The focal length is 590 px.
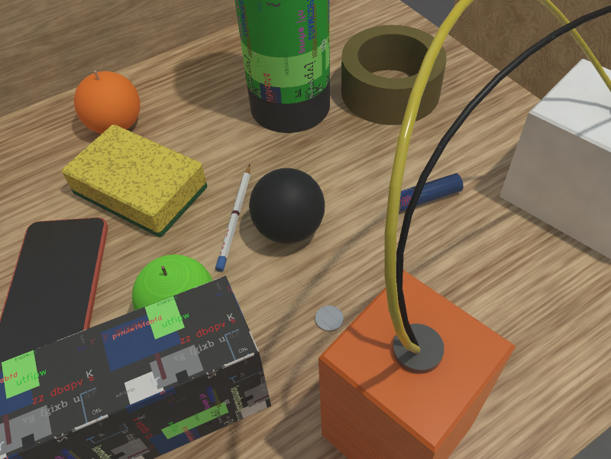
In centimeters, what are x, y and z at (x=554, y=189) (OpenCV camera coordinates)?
(21.3, -3.4, 50.2)

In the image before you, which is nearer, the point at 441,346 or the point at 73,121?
the point at 441,346

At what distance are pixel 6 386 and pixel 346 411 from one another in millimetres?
208

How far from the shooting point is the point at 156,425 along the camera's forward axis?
1.255ft

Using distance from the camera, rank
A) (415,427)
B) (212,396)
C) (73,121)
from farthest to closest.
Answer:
(73,121) > (212,396) > (415,427)

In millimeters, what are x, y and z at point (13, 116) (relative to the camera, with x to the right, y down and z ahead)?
(-325, -125, 652)

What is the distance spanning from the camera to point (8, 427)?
343 mm

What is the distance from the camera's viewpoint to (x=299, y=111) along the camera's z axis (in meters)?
0.598

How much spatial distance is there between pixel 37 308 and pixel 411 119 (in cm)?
40.1

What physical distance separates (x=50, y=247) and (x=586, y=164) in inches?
18.23

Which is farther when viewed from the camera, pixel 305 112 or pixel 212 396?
pixel 305 112

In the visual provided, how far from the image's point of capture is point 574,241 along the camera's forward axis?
20.53 inches

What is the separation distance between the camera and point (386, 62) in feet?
2.192

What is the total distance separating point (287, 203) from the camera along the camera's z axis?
482 mm

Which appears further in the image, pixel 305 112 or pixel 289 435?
pixel 305 112

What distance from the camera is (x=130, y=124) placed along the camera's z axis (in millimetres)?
612

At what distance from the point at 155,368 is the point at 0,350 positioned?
18.4cm

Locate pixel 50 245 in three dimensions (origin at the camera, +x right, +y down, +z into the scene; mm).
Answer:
(-231, 14, 530)

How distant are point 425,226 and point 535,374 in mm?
159

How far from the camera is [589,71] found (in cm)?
49.6

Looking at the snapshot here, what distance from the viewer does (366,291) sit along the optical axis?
1.635 ft

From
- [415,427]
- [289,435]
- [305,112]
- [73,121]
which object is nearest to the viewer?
[415,427]

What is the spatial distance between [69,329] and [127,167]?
15.9 cm
